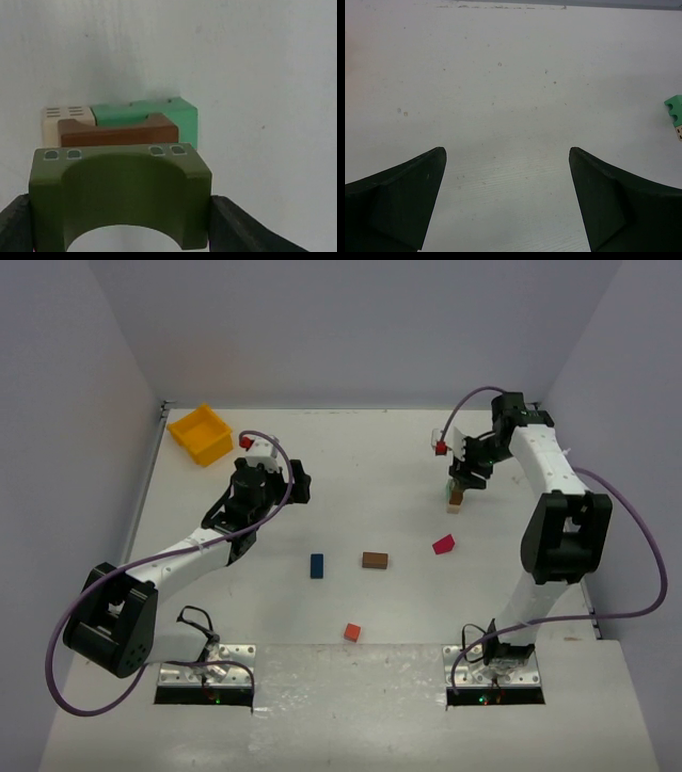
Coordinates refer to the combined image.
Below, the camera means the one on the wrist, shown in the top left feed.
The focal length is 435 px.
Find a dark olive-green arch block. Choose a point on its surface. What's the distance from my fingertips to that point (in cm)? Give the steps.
Where the fingertips would meet: at (126, 192), depth ≈ 14.9 cm
Dark olive-green arch block: at (120, 184), depth ≈ 15.3 cm
Forward = object depth − fingertip depth = 15.3 − 14.9 = 0.4 cm
Right of the fingertips ≈ -0.2 cm
Down from the fingertips ≈ -0.2 cm
Total distance = √(forward² + right² + down²) = √(0.4² + (-0.2)² + (-0.2)²) = 0.5 cm
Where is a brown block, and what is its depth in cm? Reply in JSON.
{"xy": [118, 132], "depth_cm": 21.5}
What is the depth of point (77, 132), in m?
0.215
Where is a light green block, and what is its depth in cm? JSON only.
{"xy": [189, 121], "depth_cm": 25.0}
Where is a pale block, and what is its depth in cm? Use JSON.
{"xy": [51, 124], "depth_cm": 23.4}
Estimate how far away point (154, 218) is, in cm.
15.8
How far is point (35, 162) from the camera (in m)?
0.145
